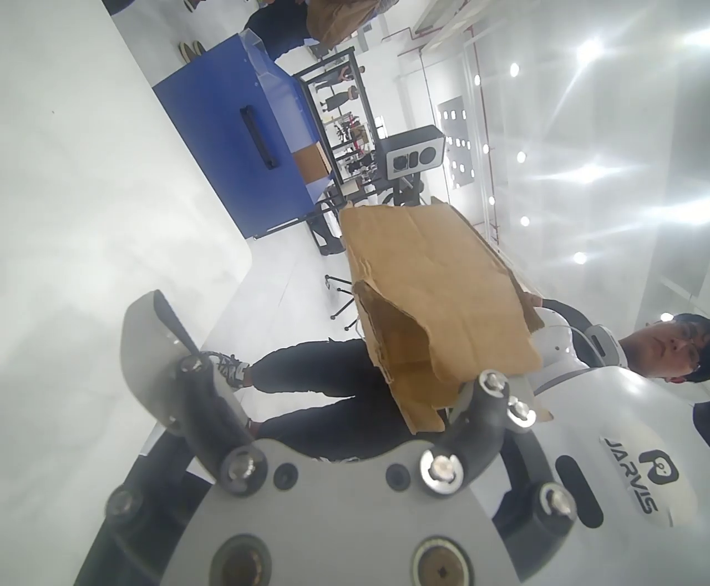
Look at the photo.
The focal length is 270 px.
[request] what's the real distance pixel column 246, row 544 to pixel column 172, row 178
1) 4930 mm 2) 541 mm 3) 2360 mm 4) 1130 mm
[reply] 2
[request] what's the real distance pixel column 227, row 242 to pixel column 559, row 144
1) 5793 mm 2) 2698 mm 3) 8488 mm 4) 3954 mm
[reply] 1
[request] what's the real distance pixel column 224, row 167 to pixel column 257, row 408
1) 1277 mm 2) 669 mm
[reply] 1
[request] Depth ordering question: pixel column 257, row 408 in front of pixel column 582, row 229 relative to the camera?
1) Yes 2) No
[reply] 1
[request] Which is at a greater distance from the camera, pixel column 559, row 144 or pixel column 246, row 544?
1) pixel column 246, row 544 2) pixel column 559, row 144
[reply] 2
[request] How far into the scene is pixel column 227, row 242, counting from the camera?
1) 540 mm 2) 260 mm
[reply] 1
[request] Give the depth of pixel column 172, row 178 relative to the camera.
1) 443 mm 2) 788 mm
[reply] 1
